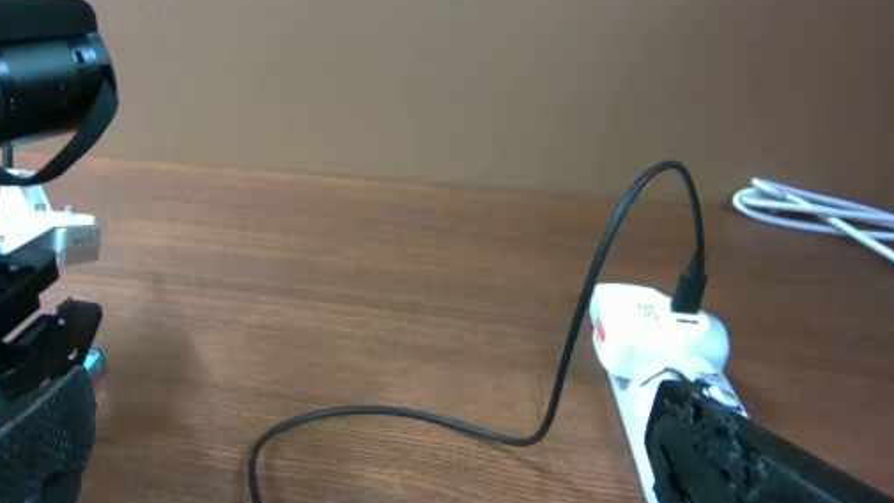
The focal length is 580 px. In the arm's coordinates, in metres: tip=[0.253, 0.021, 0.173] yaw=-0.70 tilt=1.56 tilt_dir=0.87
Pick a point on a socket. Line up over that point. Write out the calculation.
Socket: pixel (643, 340)
Spot straight below the gripper: below the image
Gap right in the image ~ 0.158 m
Gap up in the image ~ 0.192 m
Image right, in the arm's axes = (cos(yaw), sin(yaw)) = (cos(-0.70), sin(-0.70)) = (0.765, -0.644)
Image up, in the arm's axes = (-sin(yaw), cos(yaw)) = (0.644, 0.765)
Move = gap right * image right + gap up * image up = 0.158 * (0.765, -0.644) + 0.192 * (0.644, 0.765) = (0.245, 0.045) m
New position = tip + move = (0.253, 0.021) + (0.245, 0.045) = (0.498, 0.066) m
Length of the move = sqrt(0.245**2 + 0.045**2) = 0.249 m
Lined up before the move (within 0.02 m)? 0.249 >= 0.02, so no
